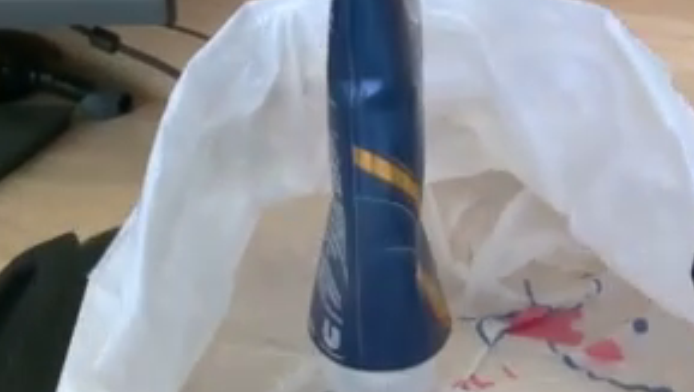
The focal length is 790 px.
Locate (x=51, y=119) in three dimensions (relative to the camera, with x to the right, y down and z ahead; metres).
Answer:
(-0.236, -0.060, 0.636)

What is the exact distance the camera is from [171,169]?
30.1 centimetres

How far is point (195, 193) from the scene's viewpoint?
0.323 meters

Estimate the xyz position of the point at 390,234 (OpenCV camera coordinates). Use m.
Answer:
(0.014, 0.013, 0.260)

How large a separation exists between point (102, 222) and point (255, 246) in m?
0.155

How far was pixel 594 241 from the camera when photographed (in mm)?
356

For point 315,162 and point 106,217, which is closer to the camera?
point 315,162

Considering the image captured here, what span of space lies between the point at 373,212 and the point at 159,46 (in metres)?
0.422

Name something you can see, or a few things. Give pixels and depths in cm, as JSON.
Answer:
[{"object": "tube", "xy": [378, 169], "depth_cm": 25.0}]

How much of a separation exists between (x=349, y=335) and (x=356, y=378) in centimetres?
5.1

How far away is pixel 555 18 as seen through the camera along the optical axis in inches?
13.24

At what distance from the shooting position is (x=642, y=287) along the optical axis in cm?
34.5

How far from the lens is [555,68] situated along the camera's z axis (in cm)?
34.1

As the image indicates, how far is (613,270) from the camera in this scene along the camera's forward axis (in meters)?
0.378

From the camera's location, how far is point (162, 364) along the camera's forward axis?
262 millimetres

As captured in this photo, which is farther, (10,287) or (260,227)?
(260,227)

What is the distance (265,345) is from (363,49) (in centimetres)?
16.0
